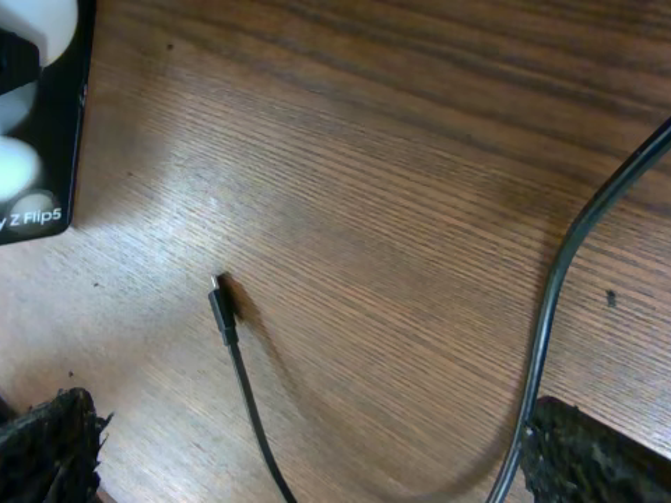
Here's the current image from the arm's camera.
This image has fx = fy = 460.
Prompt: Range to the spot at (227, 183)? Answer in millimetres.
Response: 191 millimetres.

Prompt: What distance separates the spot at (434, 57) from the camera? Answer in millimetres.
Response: 140 millimetres or so.

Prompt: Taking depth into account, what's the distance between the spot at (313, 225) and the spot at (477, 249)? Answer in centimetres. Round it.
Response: It comes to 6 centimetres.

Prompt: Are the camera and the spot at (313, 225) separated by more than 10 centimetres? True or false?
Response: true

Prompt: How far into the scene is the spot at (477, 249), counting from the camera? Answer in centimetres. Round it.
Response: Maybe 15 centimetres.

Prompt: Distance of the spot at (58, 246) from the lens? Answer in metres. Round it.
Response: The depth is 0.27 metres.

